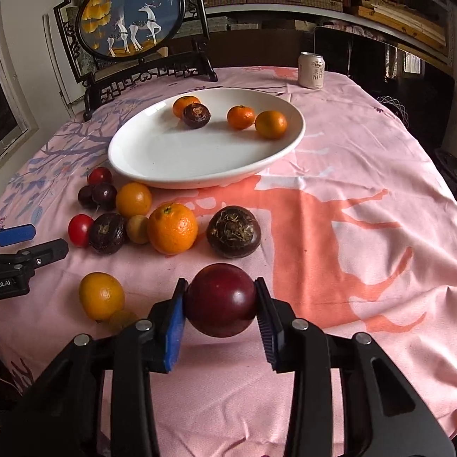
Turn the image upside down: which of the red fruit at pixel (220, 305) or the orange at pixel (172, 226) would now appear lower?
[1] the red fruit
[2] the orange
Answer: 2
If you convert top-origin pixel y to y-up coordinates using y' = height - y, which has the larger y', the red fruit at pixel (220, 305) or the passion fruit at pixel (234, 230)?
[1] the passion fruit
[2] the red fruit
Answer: 1
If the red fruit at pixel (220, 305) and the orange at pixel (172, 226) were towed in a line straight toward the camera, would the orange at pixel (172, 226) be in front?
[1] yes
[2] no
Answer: 2
